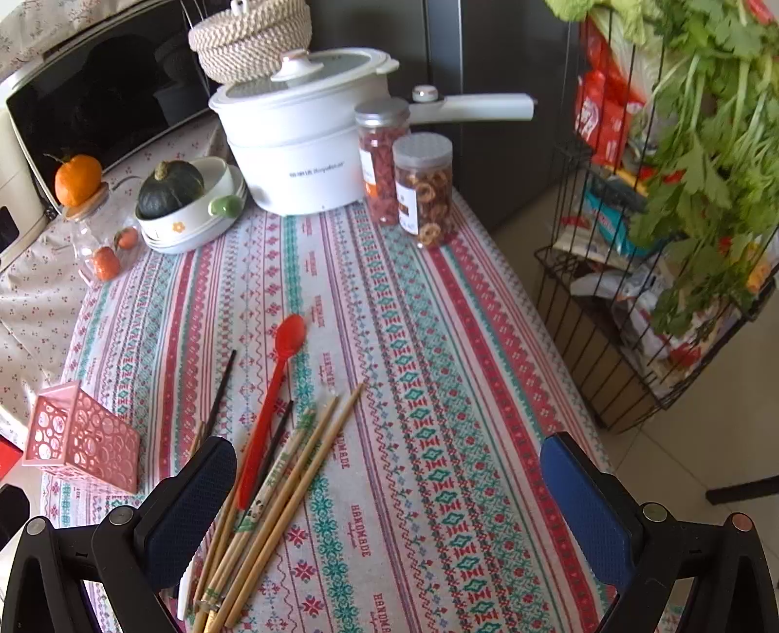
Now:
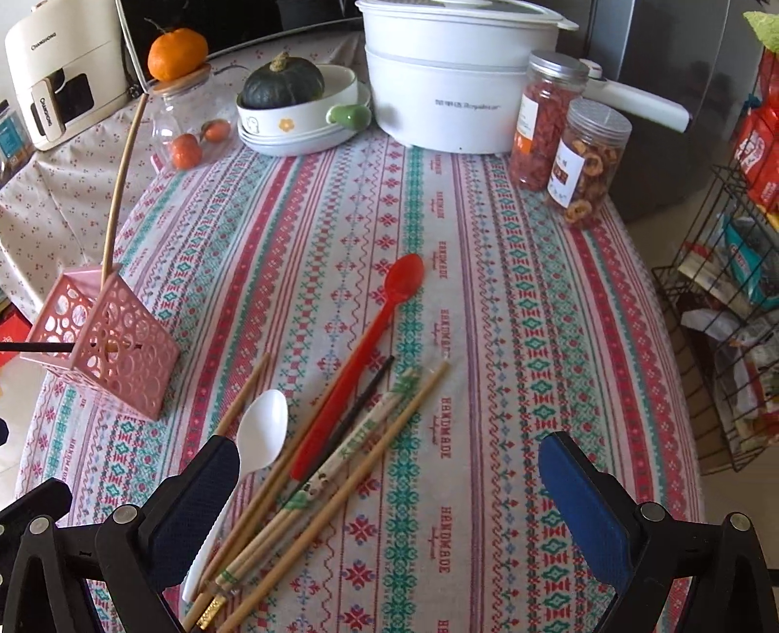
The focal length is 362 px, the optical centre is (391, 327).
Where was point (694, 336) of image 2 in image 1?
[588, 302]
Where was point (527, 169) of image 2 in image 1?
[381, 208]
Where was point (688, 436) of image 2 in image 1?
[567, 398]
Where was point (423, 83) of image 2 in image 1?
[277, 162]
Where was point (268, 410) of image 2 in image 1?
hidden
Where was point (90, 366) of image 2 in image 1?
[77, 462]
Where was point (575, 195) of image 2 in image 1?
[420, 221]
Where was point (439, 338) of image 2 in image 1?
[325, 377]
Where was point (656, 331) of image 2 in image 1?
[519, 316]
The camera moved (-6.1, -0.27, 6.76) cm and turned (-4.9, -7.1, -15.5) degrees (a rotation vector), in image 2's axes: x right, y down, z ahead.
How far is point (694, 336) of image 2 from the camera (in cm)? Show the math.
Same point in image 1: (588, 302)
Lens distortion: too large to triangulate
Depth ≈ 35.1 cm
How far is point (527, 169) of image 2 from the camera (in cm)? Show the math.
Same point in image 1: (381, 208)
Lens distortion: too large to triangulate
Depth ≈ 33.3 cm
